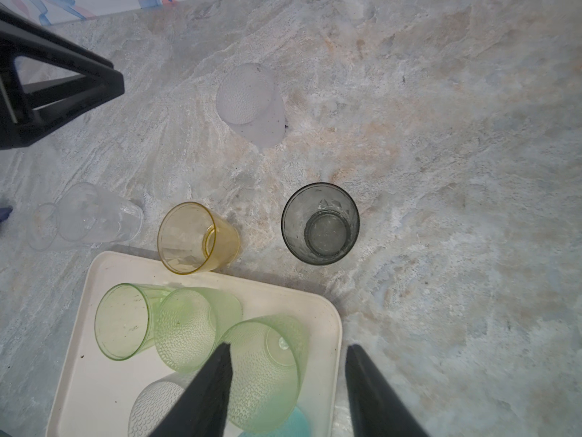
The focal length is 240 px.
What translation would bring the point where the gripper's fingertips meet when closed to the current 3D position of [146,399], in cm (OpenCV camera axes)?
(-12.7, 10.1, 12.3)

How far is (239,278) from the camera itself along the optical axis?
1.000 ft

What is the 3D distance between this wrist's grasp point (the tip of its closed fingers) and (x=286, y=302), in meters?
0.21

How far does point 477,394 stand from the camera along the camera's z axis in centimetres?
24.0

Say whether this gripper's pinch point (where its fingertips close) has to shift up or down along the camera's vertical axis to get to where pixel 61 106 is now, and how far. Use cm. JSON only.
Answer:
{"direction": "up", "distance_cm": 12.3}

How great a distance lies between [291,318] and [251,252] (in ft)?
0.31

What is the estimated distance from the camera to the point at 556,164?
25.7 cm

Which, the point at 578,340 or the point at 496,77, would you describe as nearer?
the point at 578,340

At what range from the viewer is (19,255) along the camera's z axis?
1.438ft

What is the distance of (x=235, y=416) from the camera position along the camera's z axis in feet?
0.64

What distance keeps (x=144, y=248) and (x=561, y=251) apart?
19.95 inches

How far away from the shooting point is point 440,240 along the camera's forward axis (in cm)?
27.2

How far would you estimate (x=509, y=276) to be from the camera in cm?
25.1

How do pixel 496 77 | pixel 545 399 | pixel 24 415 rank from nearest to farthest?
1. pixel 545 399
2. pixel 496 77
3. pixel 24 415

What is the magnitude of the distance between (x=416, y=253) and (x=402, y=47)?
9.95 inches

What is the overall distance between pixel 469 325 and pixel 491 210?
115 mm

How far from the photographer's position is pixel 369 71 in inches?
12.94

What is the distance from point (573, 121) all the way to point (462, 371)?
27.0cm

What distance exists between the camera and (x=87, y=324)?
0.37 meters

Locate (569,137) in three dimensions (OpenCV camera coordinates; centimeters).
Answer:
(29.0, -7.9, 25.9)

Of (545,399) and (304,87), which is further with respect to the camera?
(304,87)

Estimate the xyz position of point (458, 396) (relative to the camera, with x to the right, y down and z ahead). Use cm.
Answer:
(16.5, 16.4, 24.4)

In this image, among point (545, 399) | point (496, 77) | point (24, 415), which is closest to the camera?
point (545, 399)

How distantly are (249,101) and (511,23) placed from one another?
32.3 cm

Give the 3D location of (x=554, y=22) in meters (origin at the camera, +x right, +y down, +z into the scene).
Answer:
(0.300, -0.209, 0.282)

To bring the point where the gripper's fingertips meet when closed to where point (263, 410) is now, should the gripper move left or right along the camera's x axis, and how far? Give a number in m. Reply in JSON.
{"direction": "left", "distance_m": 0.020}

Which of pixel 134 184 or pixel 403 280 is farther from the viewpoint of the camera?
pixel 134 184
